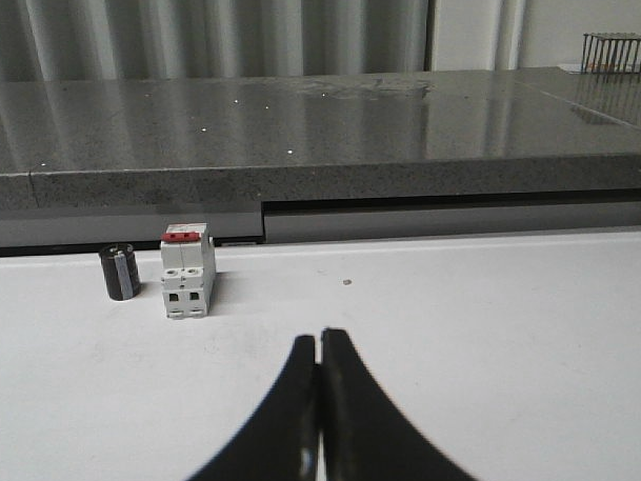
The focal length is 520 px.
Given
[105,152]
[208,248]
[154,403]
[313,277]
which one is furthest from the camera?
[105,152]

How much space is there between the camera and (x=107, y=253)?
18.28 inches

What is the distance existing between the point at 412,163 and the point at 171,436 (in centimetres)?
33.9

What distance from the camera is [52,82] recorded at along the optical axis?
3.324ft

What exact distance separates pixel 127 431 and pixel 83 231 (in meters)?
0.290

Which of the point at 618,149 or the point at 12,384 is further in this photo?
the point at 618,149

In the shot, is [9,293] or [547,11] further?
[547,11]

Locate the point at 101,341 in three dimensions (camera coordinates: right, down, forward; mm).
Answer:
(-181, 83, 431)

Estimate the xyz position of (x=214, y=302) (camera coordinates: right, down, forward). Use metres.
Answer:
(-0.098, 0.057, 0.479)

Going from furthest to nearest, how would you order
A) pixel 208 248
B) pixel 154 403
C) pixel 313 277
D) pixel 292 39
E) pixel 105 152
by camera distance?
pixel 292 39, pixel 105 152, pixel 313 277, pixel 208 248, pixel 154 403

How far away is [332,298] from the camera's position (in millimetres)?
480

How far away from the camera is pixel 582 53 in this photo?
1.071m

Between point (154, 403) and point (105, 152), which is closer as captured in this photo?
point (154, 403)

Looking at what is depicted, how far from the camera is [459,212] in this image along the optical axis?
57.8 centimetres

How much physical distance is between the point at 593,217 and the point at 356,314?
31.9 centimetres

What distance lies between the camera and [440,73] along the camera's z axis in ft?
3.344

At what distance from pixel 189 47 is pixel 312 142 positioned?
563 mm

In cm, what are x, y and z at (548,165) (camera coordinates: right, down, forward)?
(23.5, -7.7, 53.7)

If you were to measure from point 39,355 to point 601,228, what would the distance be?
584mm

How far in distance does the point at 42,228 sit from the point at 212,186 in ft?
0.644

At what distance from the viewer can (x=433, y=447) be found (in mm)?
70

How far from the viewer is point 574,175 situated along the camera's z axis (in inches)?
21.40

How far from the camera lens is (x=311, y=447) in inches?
2.88
